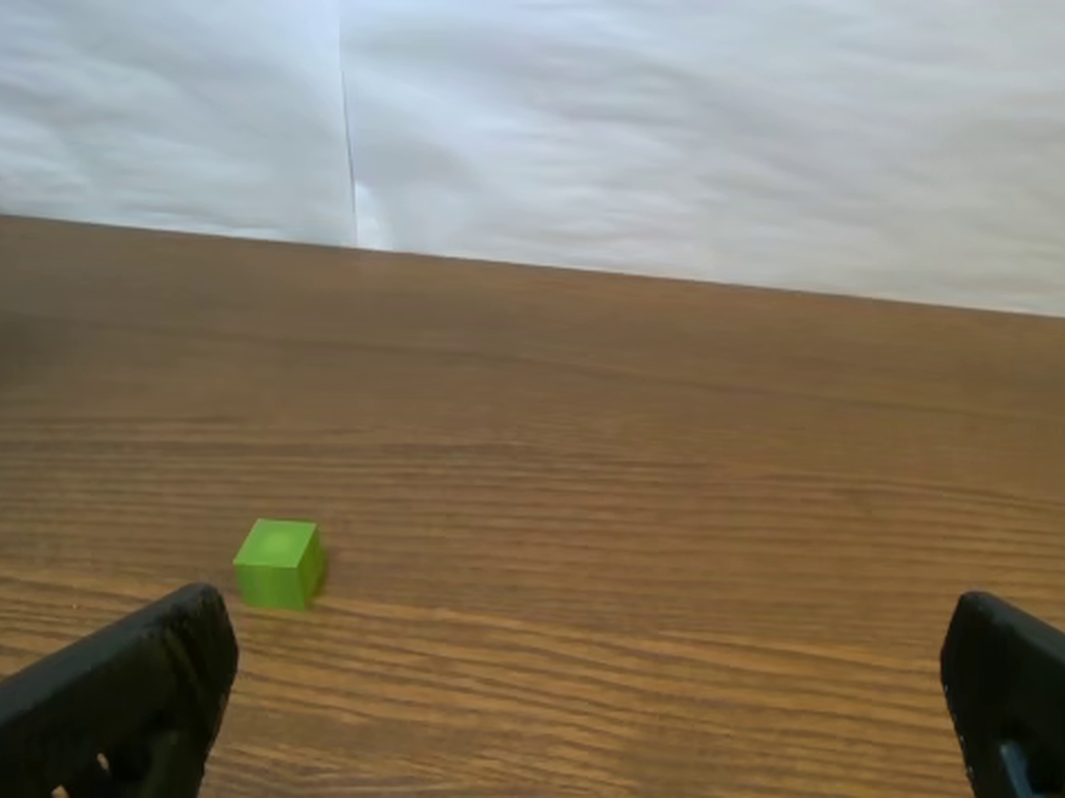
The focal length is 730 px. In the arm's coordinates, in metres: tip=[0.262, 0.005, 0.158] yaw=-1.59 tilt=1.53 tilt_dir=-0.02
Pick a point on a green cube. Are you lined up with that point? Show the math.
Green cube: pixel (280, 561)
Where the gripper would land if lowered straight down: below the picture
Error right in the picture ≈ -0.118 m
Error up in the picture ≈ 0.151 m
Picture right, in the arm's axes = (cos(yaw), sin(yaw)) = (cos(-1.59), sin(-1.59)) = (-0.019, -1.000)
Picture up, in the arm's axes = (-sin(yaw), cos(yaw)) = (1.000, -0.019)
Move = error right * picture right + error up * picture up = -0.118 * (-0.019, -1.000) + 0.151 * (1.000, -0.019) = (0.153, 0.115) m
Target = tip + move = (0.262, 0.005) + (0.153, 0.115) = (0.415, 0.120) m
Length of the move = sqrt(0.153^2 + 0.115^2) = 0.191 m
Lined up (within 0.02 m)? 0.191 >= 0.02, so no
